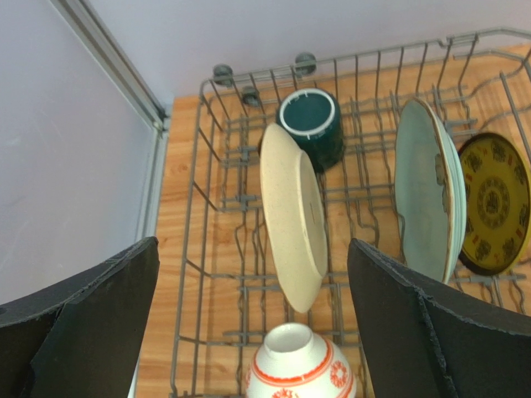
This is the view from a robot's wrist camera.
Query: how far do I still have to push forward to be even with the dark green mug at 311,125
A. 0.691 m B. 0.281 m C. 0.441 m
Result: B
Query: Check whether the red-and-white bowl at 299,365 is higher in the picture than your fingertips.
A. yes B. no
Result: B
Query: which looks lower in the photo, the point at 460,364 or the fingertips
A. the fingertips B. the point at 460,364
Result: B
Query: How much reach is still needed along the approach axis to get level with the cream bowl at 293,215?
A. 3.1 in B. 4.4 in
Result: B
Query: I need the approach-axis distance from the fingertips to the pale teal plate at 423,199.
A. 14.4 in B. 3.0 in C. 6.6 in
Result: C
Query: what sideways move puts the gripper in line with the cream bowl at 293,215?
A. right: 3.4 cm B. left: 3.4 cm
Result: A
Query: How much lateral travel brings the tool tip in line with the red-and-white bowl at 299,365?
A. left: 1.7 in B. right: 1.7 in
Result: B
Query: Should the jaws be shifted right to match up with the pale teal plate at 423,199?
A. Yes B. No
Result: A
